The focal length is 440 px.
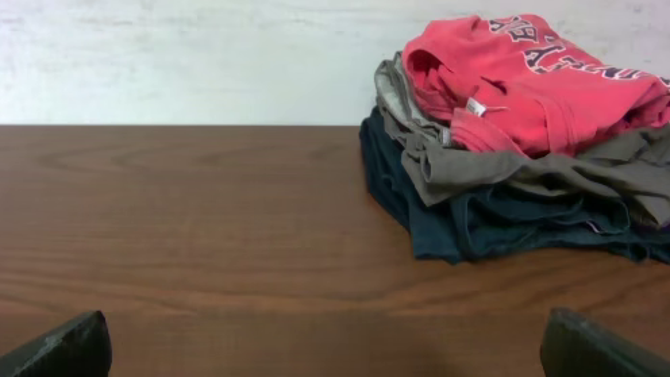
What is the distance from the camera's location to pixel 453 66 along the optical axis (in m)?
0.40

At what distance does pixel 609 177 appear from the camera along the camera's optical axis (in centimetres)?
33.8

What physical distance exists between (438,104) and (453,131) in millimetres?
73

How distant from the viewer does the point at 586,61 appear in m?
0.41

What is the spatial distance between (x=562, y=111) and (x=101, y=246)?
40.0 centimetres

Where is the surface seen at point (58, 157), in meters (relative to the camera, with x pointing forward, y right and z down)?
(0.523, -0.338, -0.038)

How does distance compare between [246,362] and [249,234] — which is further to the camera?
[249,234]

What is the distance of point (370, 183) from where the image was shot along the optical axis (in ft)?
1.55

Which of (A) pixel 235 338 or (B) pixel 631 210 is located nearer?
(A) pixel 235 338

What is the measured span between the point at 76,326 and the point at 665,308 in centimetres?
39.9

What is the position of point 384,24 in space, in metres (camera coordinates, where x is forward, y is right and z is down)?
(0.552, 0.062, -0.206)

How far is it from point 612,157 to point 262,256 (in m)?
0.30

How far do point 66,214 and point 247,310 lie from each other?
0.23 m

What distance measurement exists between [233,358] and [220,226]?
0.500 ft

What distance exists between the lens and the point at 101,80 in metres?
0.58

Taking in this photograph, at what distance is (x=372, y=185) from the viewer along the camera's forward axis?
1.534 ft

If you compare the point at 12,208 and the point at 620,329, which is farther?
the point at 12,208

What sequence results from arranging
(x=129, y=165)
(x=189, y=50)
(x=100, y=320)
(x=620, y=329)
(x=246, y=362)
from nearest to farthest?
(x=100, y=320) < (x=246, y=362) < (x=620, y=329) < (x=129, y=165) < (x=189, y=50)

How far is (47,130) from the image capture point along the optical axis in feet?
1.93

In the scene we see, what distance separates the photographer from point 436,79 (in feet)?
1.36

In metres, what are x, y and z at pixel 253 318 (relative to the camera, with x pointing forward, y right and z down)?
(0.319, -0.060, 0.095)

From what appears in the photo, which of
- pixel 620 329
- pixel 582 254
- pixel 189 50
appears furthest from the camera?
pixel 189 50

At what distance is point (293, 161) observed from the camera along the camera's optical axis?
527mm
